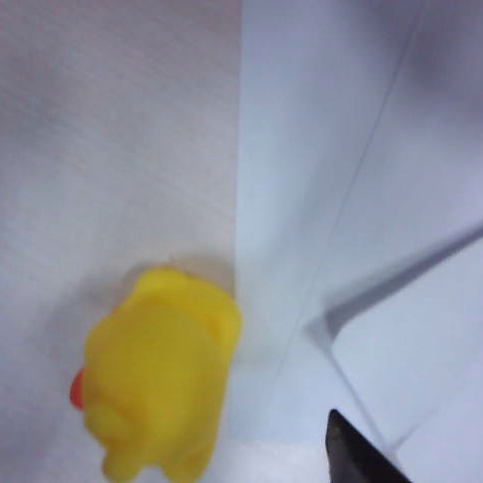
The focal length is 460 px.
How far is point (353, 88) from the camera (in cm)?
12.8
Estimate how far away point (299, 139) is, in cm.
13.2
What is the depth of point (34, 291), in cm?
14.7
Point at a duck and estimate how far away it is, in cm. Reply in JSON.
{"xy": [158, 386], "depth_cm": 9.8}
